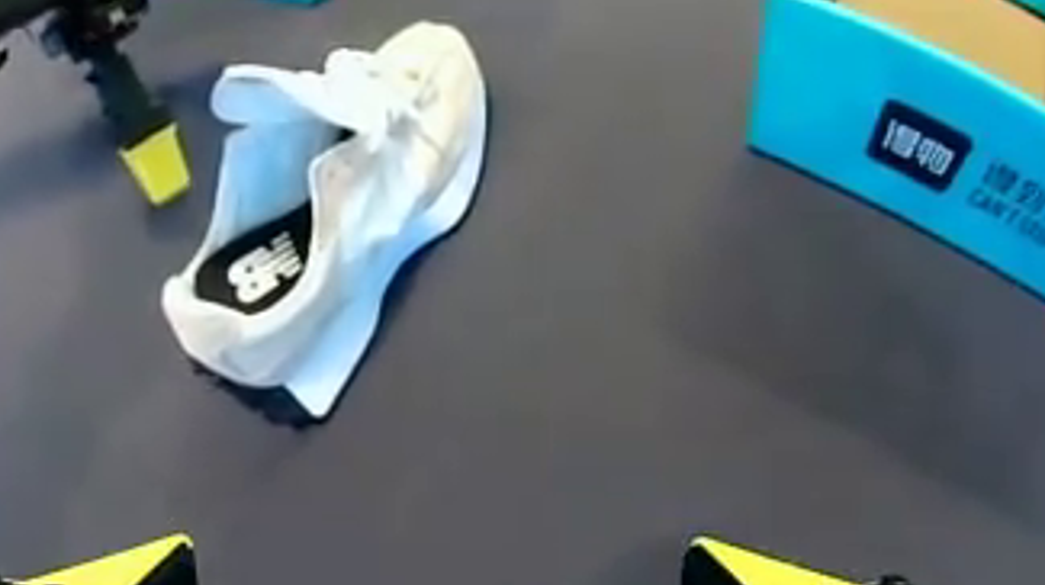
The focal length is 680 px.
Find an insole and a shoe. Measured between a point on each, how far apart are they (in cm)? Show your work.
Insole: at (252, 271), depth ≈ 38.3 cm
Shoe: at (352, 159), depth ≈ 36.4 cm
Gap across the image ≈ 8.6 cm
Depth gap = 38.3 - 36.4 = 1.9 cm
Distance = sqrt(gap across the image^2 + depth gap^2) = sqrt(8.6^2 + 1.9^2) = 8.8 cm
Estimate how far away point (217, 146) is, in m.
0.545
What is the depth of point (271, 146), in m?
0.393
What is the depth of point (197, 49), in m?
0.614
